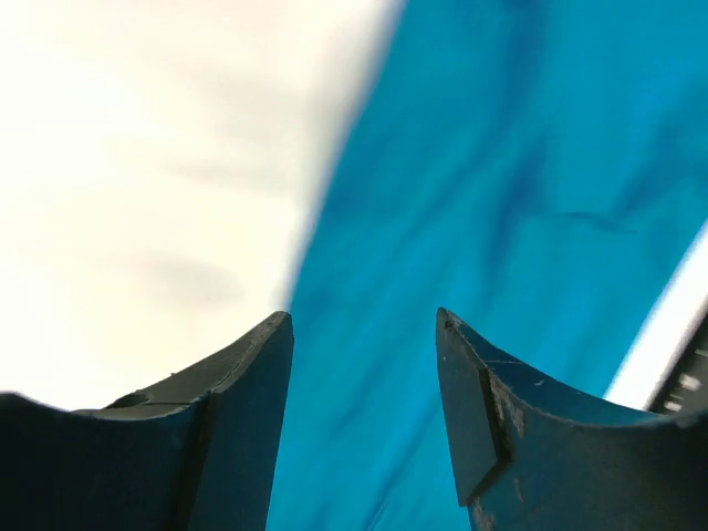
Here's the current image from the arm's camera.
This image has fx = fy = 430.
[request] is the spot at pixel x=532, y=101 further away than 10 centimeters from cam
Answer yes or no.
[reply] Yes
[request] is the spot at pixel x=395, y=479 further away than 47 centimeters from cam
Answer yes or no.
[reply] No
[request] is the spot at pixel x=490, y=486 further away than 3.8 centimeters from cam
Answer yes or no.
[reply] Yes
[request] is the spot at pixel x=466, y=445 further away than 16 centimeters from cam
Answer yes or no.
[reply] No
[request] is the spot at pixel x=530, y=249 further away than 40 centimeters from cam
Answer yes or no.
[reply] No
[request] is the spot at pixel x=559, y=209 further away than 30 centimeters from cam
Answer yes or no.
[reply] No
